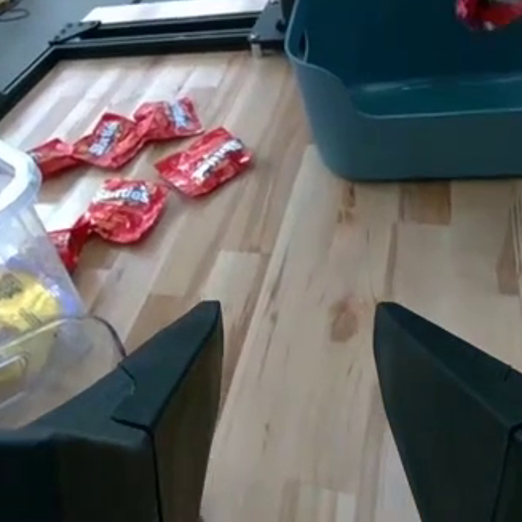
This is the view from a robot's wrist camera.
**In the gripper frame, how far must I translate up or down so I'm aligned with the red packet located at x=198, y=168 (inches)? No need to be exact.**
Down: 2 inches.

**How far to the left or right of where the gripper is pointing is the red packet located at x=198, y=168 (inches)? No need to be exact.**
Left: 3 inches.

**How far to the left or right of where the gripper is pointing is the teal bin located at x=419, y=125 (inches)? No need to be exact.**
Right: 4 inches.

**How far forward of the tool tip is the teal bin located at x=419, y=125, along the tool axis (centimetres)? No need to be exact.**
29 centimetres.

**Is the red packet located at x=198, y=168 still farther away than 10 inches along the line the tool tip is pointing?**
Yes.

